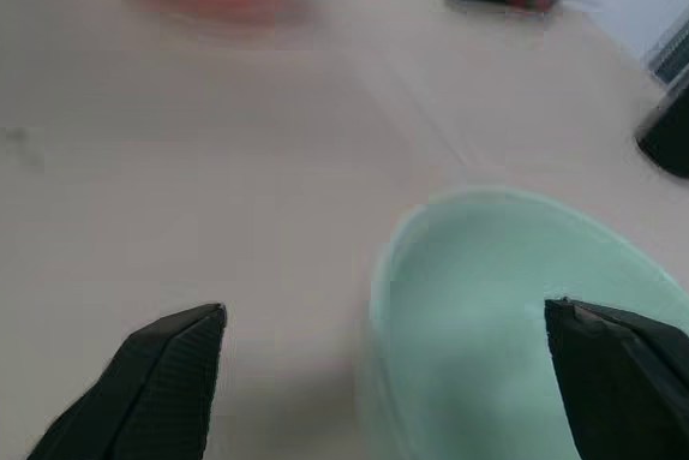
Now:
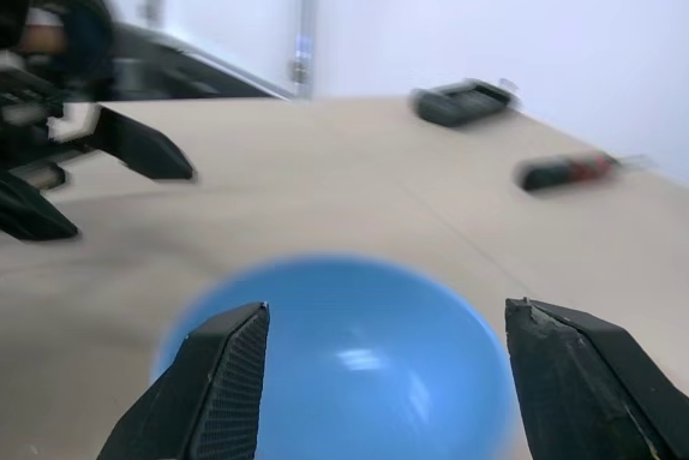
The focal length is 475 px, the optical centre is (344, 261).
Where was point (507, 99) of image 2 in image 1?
out of view
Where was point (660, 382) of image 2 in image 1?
on the gripper
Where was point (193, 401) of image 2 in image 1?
on the gripper
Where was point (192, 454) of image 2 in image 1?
on the gripper
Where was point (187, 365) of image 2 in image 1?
on the gripper
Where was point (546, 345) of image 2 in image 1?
on the gripper
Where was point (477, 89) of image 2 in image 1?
out of view
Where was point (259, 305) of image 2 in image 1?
on the gripper
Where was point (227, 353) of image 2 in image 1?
on the gripper
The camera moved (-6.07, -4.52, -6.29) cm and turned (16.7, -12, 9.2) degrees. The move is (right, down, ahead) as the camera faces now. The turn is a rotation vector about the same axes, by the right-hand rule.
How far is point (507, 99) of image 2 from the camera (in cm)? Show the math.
In image 1: out of view, so can't triangulate
Estimated depth ≈ 76.3 cm
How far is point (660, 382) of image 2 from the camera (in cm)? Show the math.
In image 1: it moves with the camera, so can't triangulate
Estimated depth ≈ 6.4 cm
